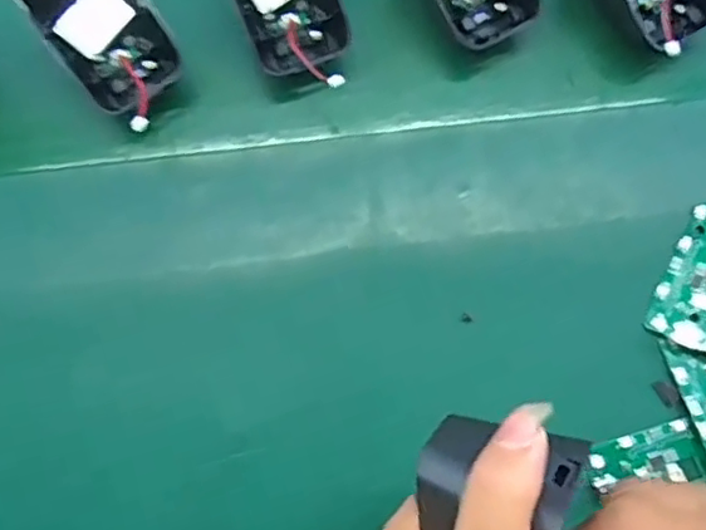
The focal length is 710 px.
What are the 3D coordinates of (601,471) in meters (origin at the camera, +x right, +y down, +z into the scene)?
(0.095, 0.079, 0.278)

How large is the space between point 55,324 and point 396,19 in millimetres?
277

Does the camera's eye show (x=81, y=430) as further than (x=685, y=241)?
Yes

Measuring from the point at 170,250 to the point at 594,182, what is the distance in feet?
0.599

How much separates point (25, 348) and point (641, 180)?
355 mm

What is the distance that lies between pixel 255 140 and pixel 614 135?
0.155 meters

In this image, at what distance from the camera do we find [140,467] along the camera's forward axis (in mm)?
462

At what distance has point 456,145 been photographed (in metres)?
0.299

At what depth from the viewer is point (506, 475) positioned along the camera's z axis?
174mm

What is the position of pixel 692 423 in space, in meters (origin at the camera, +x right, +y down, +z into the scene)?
(0.131, 0.061, 0.280)

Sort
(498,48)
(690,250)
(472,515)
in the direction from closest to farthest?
(472,515) < (690,250) < (498,48)

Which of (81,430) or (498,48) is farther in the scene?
(81,430)

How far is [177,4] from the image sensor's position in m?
0.339

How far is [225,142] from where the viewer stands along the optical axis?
308 mm

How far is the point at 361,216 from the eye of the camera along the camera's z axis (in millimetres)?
295

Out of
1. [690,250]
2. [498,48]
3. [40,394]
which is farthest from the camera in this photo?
[40,394]

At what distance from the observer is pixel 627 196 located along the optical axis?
0.301 metres

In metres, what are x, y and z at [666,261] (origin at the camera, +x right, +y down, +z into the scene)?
(0.128, -0.001, 0.294)

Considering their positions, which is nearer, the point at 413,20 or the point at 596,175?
the point at 596,175

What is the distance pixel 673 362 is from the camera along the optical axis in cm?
28.6

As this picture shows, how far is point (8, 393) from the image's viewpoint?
42.5 cm

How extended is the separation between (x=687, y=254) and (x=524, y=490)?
16.3 cm

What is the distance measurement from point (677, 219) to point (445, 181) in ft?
0.319
